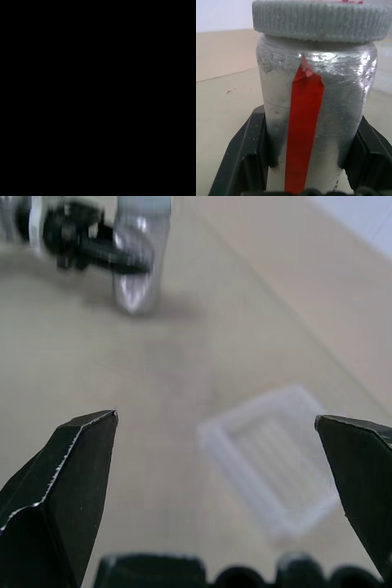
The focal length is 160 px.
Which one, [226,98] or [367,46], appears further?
[226,98]

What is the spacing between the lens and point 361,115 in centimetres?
6.5

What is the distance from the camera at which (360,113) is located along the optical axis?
0.207ft

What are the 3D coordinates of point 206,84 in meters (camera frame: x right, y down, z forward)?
(-0.131, -0.021, 0.233)

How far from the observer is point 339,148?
2.55 inches

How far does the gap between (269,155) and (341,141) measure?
33mm

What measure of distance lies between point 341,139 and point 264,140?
3.0cm

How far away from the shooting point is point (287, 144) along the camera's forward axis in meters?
0.061

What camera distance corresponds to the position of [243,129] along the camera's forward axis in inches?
2.64

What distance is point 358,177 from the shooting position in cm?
6.5

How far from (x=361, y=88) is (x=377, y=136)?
23mm

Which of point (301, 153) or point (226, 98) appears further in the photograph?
point (226, 98)

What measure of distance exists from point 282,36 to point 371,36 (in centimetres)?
3.0

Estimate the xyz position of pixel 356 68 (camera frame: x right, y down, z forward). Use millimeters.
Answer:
(22, -10, 56)

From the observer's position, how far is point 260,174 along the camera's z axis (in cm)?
6.1

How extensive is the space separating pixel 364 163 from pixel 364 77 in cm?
3.3

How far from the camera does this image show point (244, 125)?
0.069 metres

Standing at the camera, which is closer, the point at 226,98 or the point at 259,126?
the point at 259,126

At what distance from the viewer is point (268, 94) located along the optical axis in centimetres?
6.0

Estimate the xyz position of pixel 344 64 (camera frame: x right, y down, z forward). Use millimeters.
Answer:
(17, -11, 55)

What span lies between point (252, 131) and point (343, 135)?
0.036 meters
